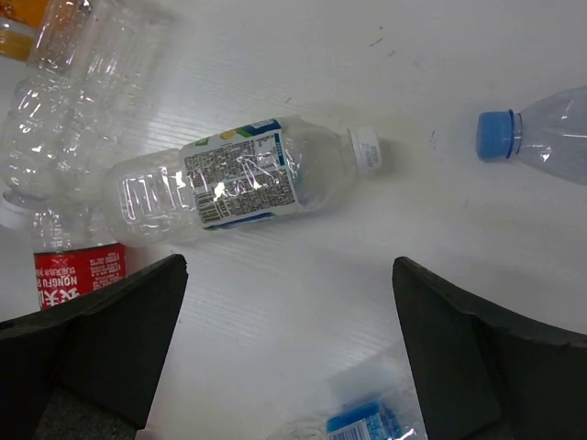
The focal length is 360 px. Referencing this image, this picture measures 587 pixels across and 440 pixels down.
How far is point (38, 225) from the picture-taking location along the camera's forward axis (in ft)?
0.883

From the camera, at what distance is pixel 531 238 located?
0.267 m

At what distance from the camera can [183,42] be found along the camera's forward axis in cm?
29.8

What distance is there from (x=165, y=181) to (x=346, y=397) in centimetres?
22.2

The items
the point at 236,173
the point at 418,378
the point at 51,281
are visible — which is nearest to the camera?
the point at 418,378

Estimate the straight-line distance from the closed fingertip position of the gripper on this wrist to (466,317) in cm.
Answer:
7.9

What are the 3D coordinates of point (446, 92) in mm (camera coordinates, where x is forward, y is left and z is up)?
(270, -109, 95)

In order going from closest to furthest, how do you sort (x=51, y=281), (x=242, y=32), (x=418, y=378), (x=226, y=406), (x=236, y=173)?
1. (x=418, y=378)
2. (x=236, y=173)
3. (x=51, y=281)
4. (x=242, y=32)
5. (x=226, y=406)

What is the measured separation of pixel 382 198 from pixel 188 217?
14.5 cm

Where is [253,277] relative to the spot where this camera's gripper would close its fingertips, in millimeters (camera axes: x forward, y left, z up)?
(152, 34, -31)

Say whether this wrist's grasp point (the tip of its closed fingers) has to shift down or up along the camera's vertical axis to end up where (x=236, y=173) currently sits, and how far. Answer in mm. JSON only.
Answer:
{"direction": "up", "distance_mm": 47}

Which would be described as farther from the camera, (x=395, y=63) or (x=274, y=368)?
(x=274, y=368)

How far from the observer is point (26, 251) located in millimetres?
333

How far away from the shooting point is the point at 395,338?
0.287m

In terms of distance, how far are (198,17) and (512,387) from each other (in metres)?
0.327

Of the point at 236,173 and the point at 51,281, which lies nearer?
the point at 236,173

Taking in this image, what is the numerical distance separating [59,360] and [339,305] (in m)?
0.237

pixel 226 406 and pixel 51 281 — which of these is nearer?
pixel 51 281

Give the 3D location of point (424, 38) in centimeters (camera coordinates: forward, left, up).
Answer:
(27.0, -9.3, 13.6)

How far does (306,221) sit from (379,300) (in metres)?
0.085

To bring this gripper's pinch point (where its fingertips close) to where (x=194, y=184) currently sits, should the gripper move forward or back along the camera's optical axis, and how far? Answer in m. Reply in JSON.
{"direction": "forward", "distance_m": 0.087}

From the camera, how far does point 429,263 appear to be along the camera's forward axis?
0.279m

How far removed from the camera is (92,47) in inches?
12.22

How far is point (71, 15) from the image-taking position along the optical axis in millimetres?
309

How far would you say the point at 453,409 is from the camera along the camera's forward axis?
0.294ft

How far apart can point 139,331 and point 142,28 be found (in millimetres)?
288

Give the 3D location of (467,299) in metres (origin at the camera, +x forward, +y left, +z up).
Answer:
(0.097, -0.045, -0.022)
